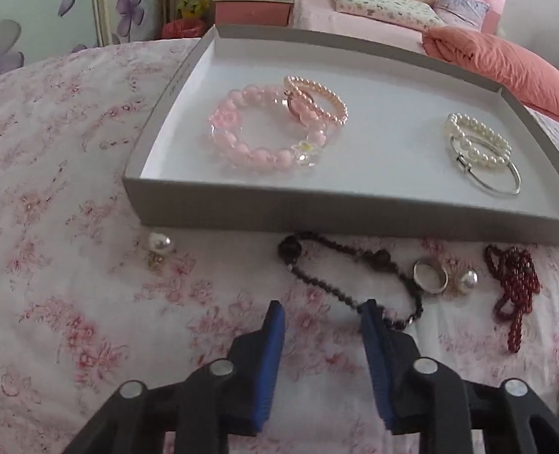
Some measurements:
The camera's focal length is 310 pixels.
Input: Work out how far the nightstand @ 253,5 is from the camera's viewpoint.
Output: About 140.8 centimeters.
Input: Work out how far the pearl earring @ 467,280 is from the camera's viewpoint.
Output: About 13.3 centimeters.
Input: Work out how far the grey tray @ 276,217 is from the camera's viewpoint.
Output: About 13.9 centimeters.
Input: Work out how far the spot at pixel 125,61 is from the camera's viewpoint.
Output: About 26.0 centimeters.
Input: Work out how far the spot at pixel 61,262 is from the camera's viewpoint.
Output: About 13.2 centimeters.
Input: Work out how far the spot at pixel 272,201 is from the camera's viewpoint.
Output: About 12.9 centimeters.
